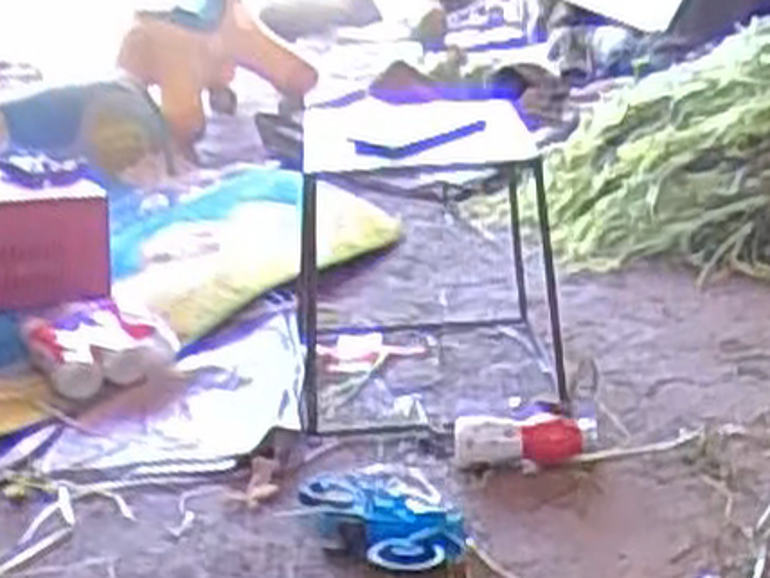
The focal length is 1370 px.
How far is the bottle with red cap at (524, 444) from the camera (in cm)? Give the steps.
Edges: (453, 433), (595, 429)
Physical size ≈ 14.6 cm
Apparent size = √((595 - 453)² + (433 - 429)²) = 142 px
Distance from the camera = focal length · physical size / apparent size = 1370 · 14.6 / 142 = 140.9 cm
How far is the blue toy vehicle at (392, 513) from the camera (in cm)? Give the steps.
Edges: (304, 512), (461, 513)
Physical size ≈ 14.6 cm
Apparent size = √((461 - 304)² + (513 - 512)²) = 157 px
Distance from the camera = focal length · physical size / apparent size = 1370 · 14.6 / 157 = 127.4 cm
